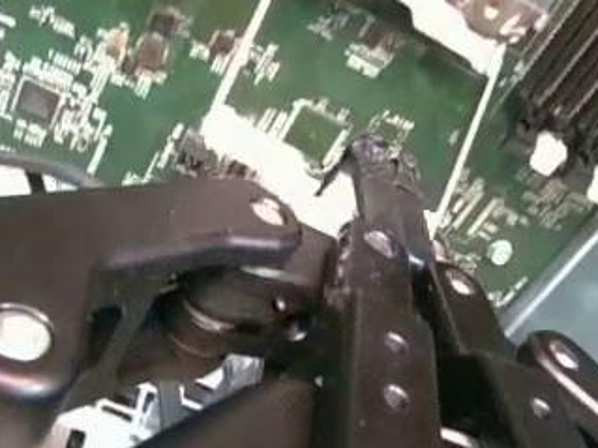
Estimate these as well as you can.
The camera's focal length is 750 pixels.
### Point (12,407) or point (433,265), farther from camera? Tell me briefly.
I think point (433,265).

### How far do you reckon point (415,72) is from point (553,119)? Tell me briefly.
I get 4.0 cm.

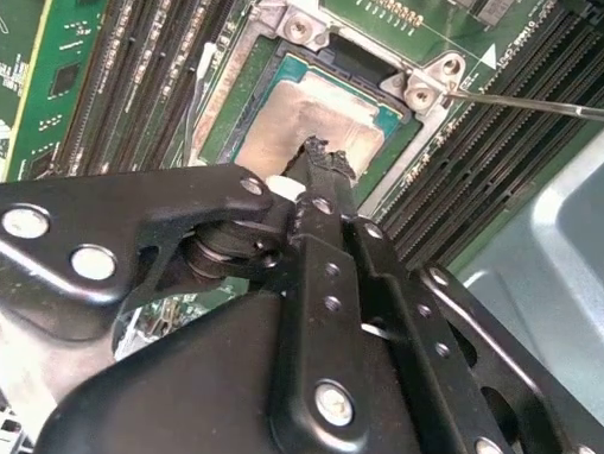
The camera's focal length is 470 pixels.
### Point (570,238) or point (204,353), farther from camera? Tell me briefly.
I think point (570,238).

### How far do you reckon point (204,353) is from point (75,123)? Tell me briefly.
I get 12.5 cm.

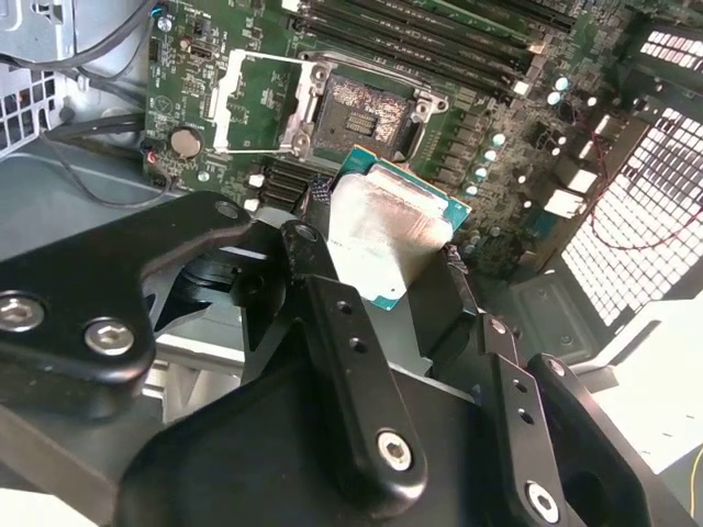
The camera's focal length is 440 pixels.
### Point (66,46) or point (498,445), farther from camera? Tell me briefly.
I think point (66,46).

### How far do you reckon point (66,46) is from point (174,302)? Tell me briefly.
I get 18.0 cm.

